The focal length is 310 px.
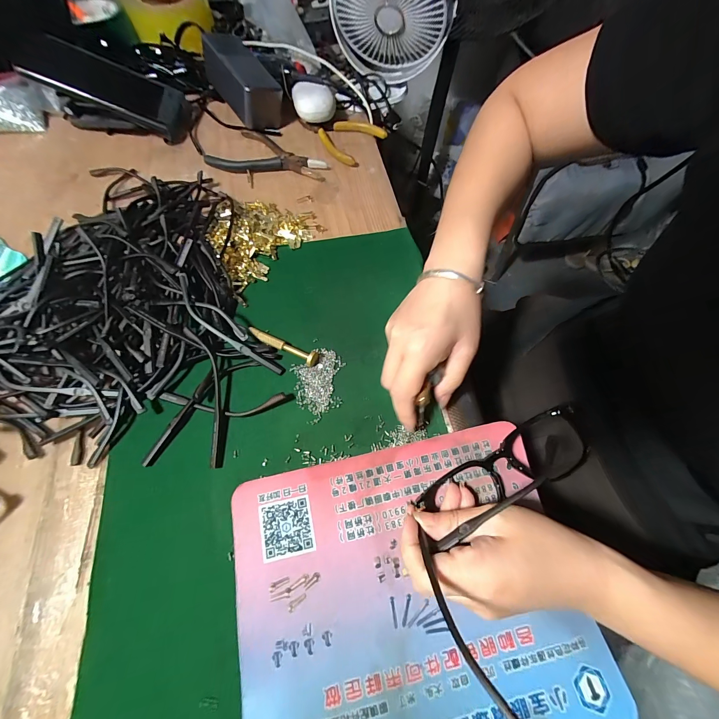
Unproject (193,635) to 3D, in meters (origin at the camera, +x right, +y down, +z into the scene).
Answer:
(-0.115, 0.191, 0.216)

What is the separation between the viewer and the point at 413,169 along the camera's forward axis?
1190 mm

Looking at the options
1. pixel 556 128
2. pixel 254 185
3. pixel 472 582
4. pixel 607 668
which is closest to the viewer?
pixel 472 582

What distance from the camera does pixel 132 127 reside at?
0.419 meters

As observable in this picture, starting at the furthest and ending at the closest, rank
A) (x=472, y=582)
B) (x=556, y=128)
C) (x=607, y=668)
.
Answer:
(x=556, y=128) → (x=607, y=668) → (x=472, y=582)

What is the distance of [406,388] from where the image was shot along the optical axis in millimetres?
227

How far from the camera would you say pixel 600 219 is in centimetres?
104.1

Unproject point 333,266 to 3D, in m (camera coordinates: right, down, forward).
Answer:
(-0.029, -0.103, 0.348)

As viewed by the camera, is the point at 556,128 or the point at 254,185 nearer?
the point at 556,128

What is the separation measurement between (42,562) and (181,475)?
0.105 m

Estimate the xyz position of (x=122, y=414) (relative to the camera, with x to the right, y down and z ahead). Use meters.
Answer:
(-0.204, 0.047, 0.268)

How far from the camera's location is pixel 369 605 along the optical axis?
218 mm

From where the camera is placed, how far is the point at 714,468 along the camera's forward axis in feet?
0.841

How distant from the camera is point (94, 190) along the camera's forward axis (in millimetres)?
385

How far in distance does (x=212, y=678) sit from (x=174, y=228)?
403mm

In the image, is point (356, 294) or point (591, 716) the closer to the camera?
point (591, 716)

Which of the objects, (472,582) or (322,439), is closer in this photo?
(472,582)

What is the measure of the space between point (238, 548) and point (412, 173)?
1.334m

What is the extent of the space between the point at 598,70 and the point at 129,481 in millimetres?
456

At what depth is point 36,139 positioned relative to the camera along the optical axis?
0.439 meters

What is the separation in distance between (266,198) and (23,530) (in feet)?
1.264

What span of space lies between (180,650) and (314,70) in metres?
0.716

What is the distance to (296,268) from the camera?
344mm
